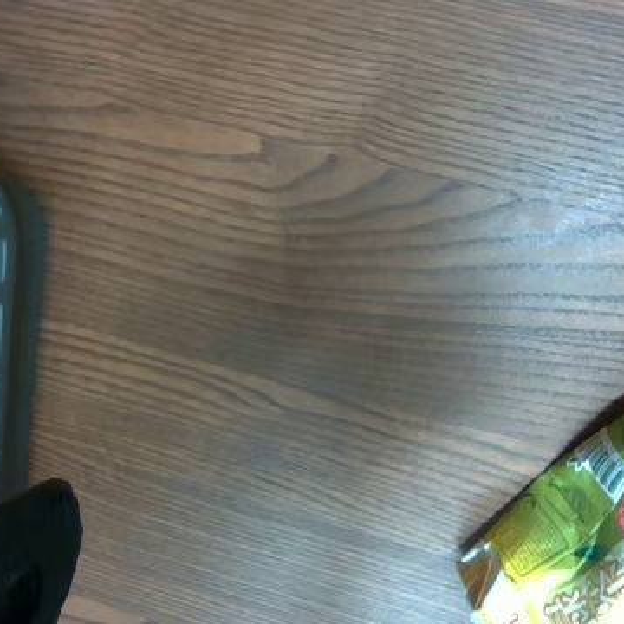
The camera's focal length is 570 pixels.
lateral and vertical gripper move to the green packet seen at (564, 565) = right: 9.2 cm, then down: 14.4 cm
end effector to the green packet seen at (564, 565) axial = 10.9 cm
